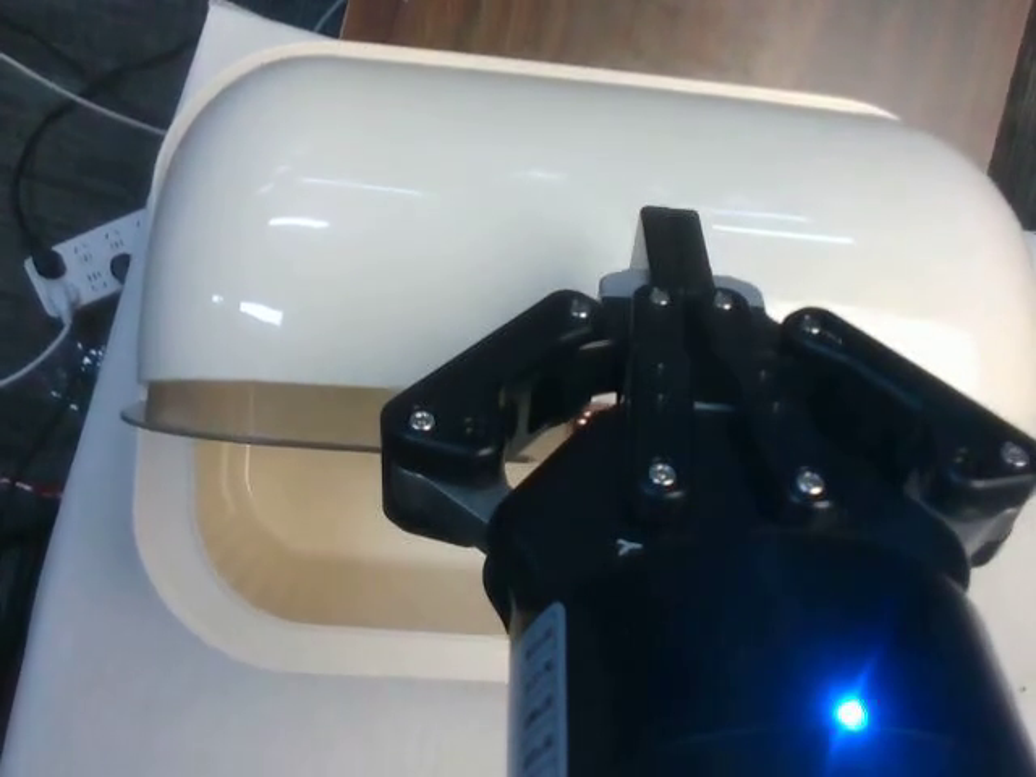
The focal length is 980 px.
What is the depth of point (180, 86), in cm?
132.9
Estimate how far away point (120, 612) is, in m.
0.54
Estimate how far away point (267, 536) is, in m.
0.53
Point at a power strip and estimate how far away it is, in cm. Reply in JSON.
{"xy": [88, 282], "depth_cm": 129.7}
